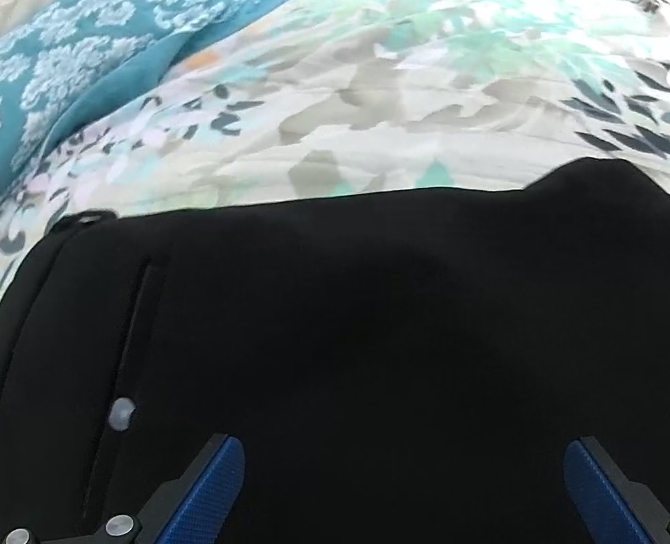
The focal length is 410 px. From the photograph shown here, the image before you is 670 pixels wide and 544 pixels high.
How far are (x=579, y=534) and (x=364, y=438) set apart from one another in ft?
0.250

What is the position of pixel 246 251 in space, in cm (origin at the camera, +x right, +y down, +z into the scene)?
(-3.3, -0.8, 15.0)

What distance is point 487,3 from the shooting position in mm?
379

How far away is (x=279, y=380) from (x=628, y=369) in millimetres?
121

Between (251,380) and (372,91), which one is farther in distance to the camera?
(372,91)

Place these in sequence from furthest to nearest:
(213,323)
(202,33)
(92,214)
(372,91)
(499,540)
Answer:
(202,33) > (372,91) > (92,214) > (213,323) > (499,540)

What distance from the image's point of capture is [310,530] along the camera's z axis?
11.0cm

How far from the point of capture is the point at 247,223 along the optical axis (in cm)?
15.8

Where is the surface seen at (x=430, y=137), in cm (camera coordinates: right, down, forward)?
(5.6, -8.4, 24.0)

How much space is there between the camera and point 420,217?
15.8 cm

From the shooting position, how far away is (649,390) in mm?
107

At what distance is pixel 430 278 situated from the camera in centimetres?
14.6

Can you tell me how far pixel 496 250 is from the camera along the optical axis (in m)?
0.148

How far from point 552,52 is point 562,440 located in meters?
0.346

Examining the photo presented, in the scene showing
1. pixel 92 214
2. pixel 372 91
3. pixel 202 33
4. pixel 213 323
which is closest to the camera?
pixel 213 323

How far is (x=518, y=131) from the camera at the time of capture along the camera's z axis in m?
0.235

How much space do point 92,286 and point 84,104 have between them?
0.327m

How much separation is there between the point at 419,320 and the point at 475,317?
0.066 ft

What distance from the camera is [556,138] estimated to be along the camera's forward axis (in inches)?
8.91

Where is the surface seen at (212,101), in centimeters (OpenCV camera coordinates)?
(-11.1, -14.9, 33.0)

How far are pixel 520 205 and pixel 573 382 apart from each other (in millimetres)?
74

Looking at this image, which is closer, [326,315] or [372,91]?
[326,315]

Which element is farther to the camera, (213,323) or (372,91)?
(372,91)
